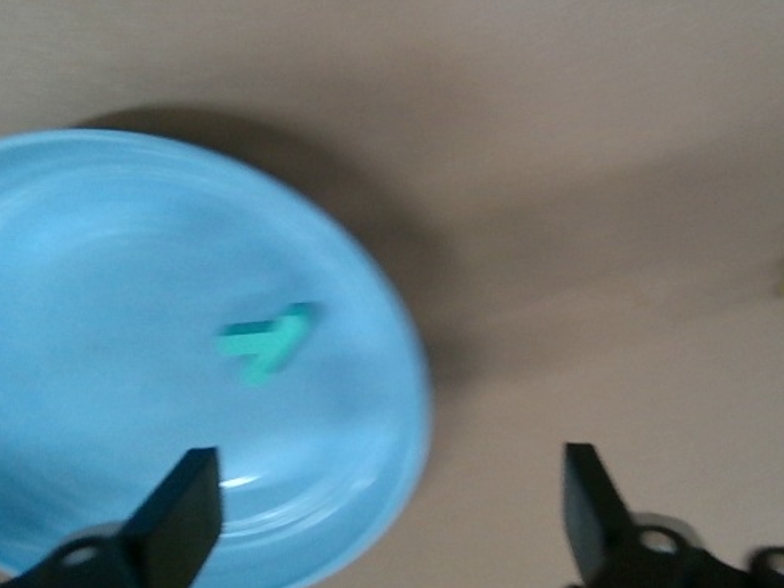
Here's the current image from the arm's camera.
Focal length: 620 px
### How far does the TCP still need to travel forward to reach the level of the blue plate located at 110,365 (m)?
Approx. 0.06 m.

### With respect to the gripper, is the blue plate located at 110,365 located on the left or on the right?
Pretty sure it's left.

